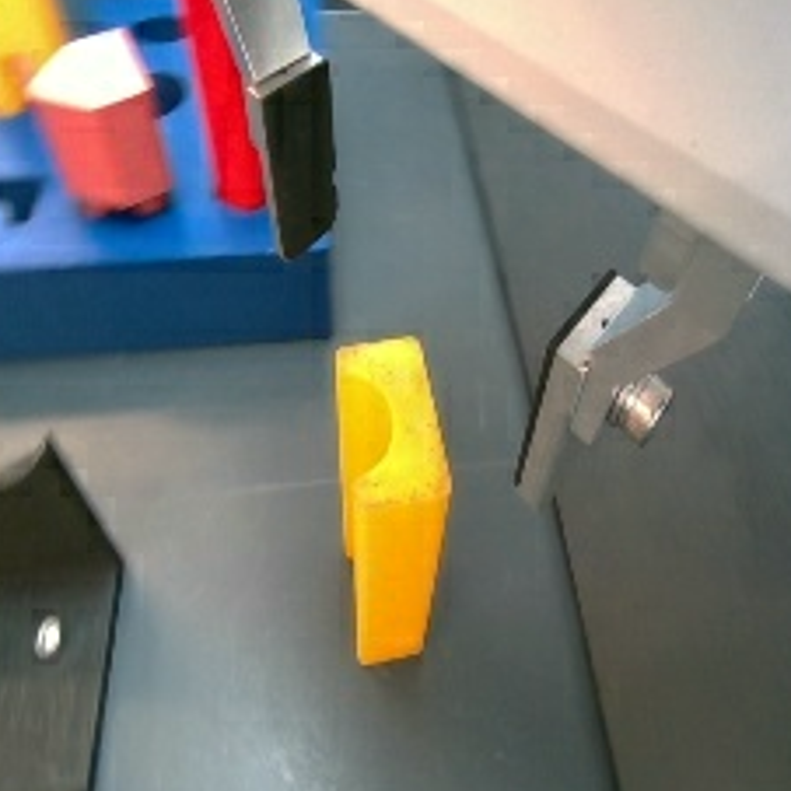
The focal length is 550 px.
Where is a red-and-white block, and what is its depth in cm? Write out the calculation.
Location: (96, 99)
Edges: (52, 152), (155, 108)
Span in pixels = sqrt((155 - 52)^2 + (152 - 108)^2) = 112 px
True span: about 5.4 cm
Distance from the camera = focal length * true span / span in pixels = 550 * 5.4 / 112 = 26.5 cm
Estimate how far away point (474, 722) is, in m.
0.23
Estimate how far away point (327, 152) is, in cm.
14.9
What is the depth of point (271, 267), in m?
0.28
